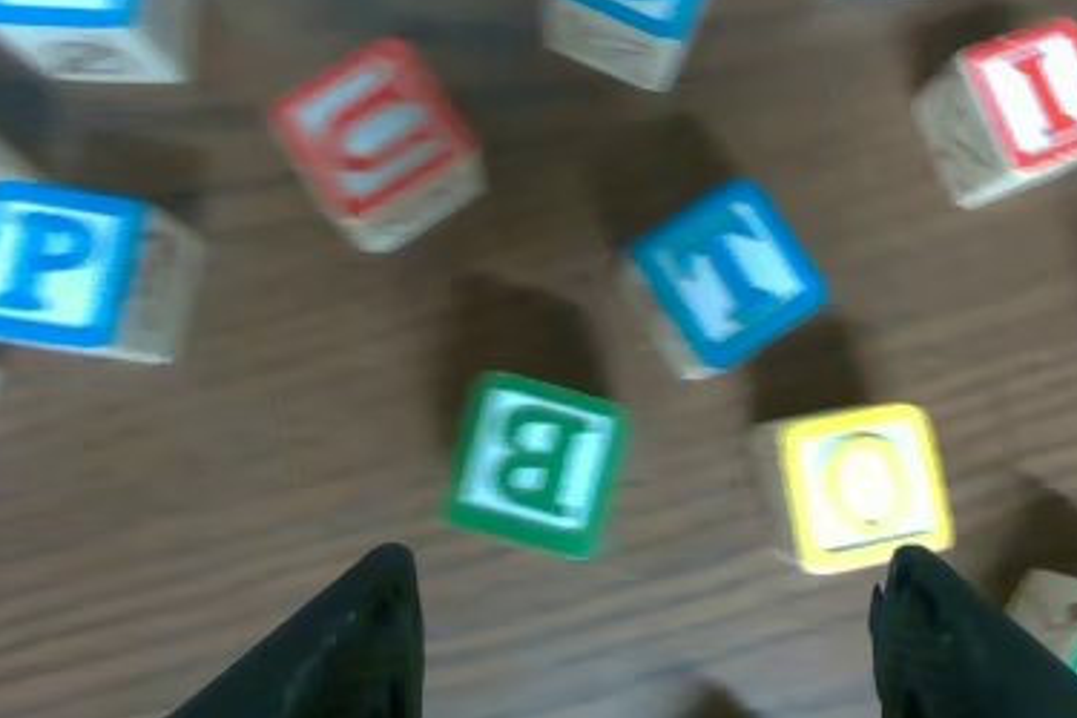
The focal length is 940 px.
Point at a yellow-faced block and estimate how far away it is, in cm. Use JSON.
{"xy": [854, 458], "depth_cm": 18.0}
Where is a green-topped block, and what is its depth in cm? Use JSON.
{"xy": [541, 432], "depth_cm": 17.6}
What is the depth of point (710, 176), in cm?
21.9
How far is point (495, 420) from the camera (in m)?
0.176
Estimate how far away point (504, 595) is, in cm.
19.8
